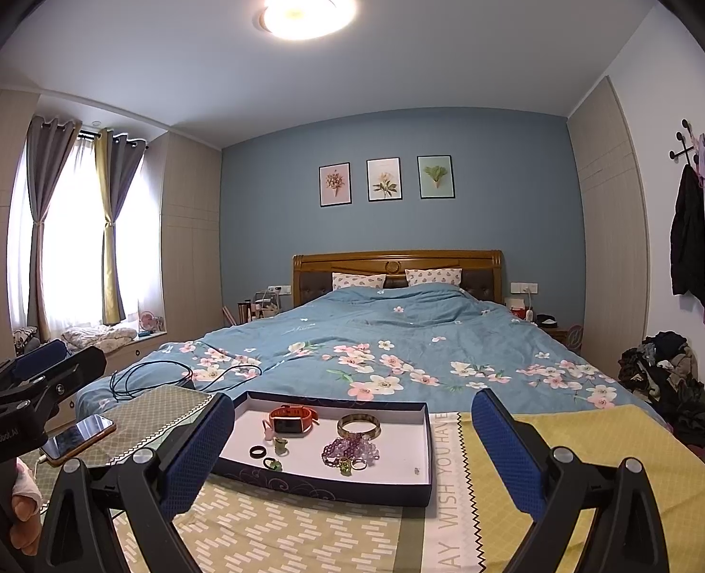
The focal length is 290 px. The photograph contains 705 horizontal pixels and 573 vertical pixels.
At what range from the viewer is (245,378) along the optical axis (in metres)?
0.887

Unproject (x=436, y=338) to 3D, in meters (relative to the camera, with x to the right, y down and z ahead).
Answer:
(0.372, 0.229, 1.251)

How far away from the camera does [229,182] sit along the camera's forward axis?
2.937m

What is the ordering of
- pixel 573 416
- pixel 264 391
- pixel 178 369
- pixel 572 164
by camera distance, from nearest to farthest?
1. pixel 573 416
2. pixel 264 391
3. pixel 178 369
4. pixel 572 164

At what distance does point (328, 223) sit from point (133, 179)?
205.4 cm

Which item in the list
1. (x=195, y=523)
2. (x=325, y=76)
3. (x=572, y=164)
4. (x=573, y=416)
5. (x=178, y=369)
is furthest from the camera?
(x=572, y=164)

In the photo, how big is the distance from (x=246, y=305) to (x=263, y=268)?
16.81 inches

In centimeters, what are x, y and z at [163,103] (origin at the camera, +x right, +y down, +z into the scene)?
(-154.7, -157.7, 170.7)

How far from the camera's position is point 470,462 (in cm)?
29.1

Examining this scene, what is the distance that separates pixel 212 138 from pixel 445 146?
92.86 inches

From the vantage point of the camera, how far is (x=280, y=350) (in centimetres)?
110.5

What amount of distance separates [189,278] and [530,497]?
3000 millimetres

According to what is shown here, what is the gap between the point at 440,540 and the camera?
17.7 cm

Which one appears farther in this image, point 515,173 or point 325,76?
point 515,173

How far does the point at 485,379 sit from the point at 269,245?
249.3cm

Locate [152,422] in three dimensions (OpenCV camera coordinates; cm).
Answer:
(-33.6, 21.9, 36.6)

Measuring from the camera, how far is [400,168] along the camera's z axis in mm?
2446

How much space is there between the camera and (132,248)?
7.204 feet

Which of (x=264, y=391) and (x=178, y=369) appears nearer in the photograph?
(x=264, y=391)

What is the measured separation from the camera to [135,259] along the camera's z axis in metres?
2.239

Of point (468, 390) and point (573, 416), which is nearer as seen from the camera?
point (573, 416)

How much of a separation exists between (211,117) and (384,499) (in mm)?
2989

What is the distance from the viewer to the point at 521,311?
2149mm
